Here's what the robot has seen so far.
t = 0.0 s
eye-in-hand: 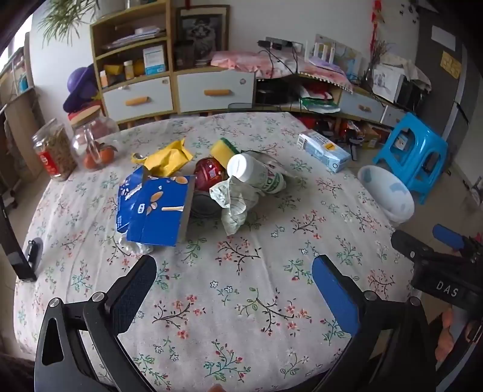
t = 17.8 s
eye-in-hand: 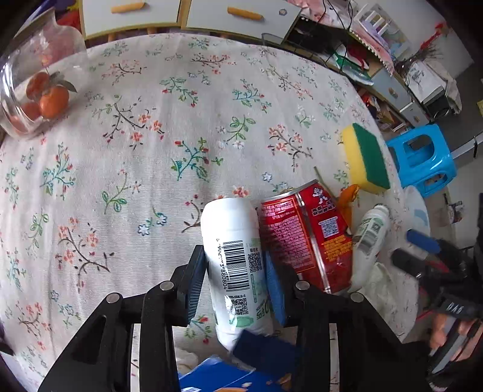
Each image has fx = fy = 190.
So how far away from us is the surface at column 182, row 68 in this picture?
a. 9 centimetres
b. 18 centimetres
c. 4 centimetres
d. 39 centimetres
b
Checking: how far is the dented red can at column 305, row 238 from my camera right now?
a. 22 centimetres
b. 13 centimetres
b
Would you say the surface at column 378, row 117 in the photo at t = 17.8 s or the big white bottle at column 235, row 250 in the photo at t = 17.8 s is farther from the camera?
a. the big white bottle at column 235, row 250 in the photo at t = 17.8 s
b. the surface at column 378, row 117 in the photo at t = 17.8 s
b
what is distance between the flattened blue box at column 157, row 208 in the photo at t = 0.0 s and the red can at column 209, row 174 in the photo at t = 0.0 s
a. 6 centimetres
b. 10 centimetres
b
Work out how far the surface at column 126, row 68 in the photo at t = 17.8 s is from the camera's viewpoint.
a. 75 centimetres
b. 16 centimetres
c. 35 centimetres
b
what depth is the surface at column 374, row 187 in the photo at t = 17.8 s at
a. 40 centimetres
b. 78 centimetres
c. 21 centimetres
c
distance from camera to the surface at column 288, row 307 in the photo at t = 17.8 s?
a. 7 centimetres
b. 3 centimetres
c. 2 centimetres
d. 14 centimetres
a
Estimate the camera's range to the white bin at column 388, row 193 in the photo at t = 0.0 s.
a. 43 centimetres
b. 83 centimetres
a
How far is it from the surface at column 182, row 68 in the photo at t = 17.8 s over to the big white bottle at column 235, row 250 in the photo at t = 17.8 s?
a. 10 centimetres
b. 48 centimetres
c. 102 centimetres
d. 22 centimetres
d
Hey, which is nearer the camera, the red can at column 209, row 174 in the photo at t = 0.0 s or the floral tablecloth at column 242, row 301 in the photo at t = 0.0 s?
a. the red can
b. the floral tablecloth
b
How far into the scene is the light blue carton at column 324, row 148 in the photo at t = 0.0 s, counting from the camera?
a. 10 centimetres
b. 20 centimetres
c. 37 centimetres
c
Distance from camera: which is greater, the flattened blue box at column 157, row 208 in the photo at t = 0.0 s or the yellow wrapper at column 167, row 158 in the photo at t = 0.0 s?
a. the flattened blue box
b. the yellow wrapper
b
